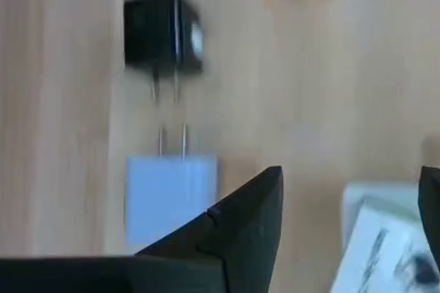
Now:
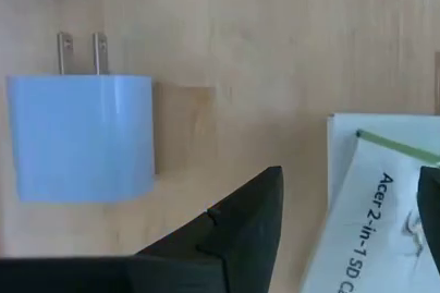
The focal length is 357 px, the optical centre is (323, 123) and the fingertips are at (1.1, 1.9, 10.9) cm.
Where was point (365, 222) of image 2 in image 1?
[366, 267]
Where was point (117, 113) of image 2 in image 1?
[197, 185]
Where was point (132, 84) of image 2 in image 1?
[205, 163]
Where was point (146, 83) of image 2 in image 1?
[213, 162]
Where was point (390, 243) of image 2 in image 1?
[385, 281]
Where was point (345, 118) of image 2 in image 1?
[354, 187]
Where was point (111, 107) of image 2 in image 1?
[194, 180]
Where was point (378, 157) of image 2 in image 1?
[378, 215]
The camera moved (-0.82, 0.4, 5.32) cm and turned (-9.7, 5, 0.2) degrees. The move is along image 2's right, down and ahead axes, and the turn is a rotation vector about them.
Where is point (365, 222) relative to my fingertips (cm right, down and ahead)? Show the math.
In image 1: (366, 267)
Lens distortion: small
Corrected for the turn = (366, 267) rotated by (9.7, -5, -0.2) degrees = (334, 200)
Parallax in x = 334 − 365 = -31 px
Pixels from centre = 334 − 323 = 11 px
Depth = (focal length × move right − pixels from centre × move ahead) ÷ parallax = (357 × (-0.82) − 11 × 5.32) ÷ (-31) = (-292.74 − 58.52) ÷ (-31) = -351.26 ÷ (-31) = 11.3 cm
Right of the camera = (x − centre x) × depth ÷ focal length = (365 − 323) × 11.3 ÷ 357 = 1.3 cm
Down from the camera = (y − centre y) × depth ÷ focal length = (222 − 123) × 11.3 ÷ 357 = 3.1 cm
From the fingertips = (right, down, depth) − fingertips = (1.3, 3.1, 11.3) − (1.1, 1.9, 10.9) = (0.2, 1.2, 0.4) cm
Would the fingertips close on that exact spot? maybe
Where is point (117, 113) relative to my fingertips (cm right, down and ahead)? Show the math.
In image 1: (197, 185)
Lens distortion: small
Corrected for the turn = (197, 185) rotated by (9.7, -5, -0.2) degrees = (163, 126)
Parallax in x = 163 − 117 = 46 px
Pixels from centre = 163 − 323 = -160 px
Depth = (focal length × move right − pixels from centre × move ahead) ÷ parallax = (357 × (-0.82) − (-160) × 5.32) ÷ 46 = (-292.74 − (-851.2)) ÷ 46 = 558.46 ÷ 46 = 12.1 cm
Right of the camera = (x − centre x) × depth ÷ focal length = (117 − 323) × 12.1 ÷ 357 = -7.0 cm
Down from the camera = (y − centre y) × depth ÷ focal length = (113 − 123) × 12.1 ÷ 357 = -0.3 cm
From the fingertips = (right, down, depth) − fingertips = (-7.0, -0.3, 12.1) − (1.1, 1.9, 10.9) = (-8.1, -2.2, 1.2) cm
Would the fingertips close on that exact spot? no
